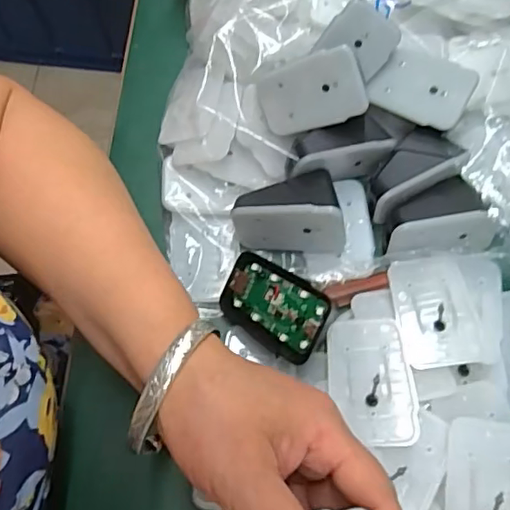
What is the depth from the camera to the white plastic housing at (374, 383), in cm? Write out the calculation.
Opposite edges: (373, 319), (373, 448)
Real size across the line of sight ≈ 7.2 cm
Apparent size = 448 - 319 = 129 px
Focal length ≈ 550 px
Depth = focal length * real size / apparent size = 550 * 7.2 / 129 = 30.7 cm
